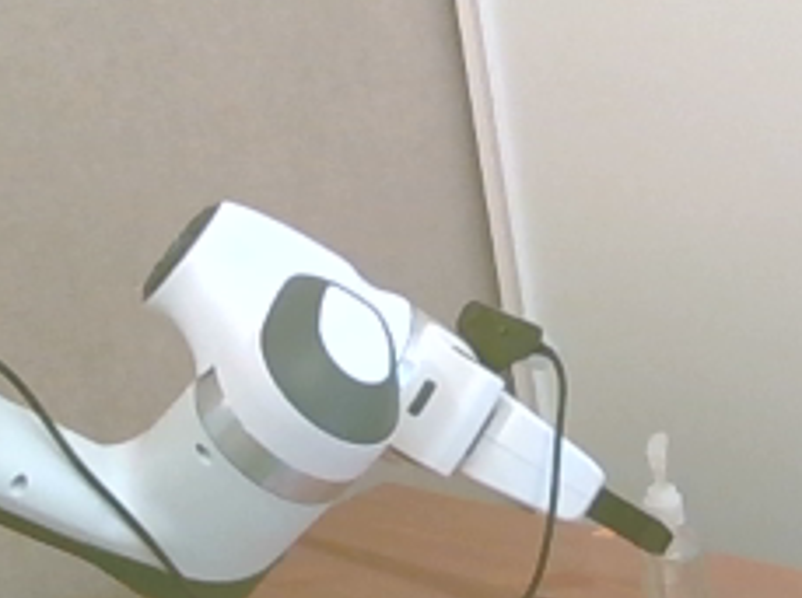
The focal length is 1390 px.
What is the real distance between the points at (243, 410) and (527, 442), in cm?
16.4
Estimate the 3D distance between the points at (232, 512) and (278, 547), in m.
0.033
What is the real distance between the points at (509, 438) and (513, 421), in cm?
1.0
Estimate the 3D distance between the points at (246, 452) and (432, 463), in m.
0.115
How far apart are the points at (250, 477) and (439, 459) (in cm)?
11.4
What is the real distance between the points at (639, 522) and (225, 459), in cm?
28.3
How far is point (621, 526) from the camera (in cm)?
85.0
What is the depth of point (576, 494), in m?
0.778
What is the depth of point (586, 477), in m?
0.779
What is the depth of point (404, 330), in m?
0.717
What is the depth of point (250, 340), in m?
0.679
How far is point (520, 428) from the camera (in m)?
0.763
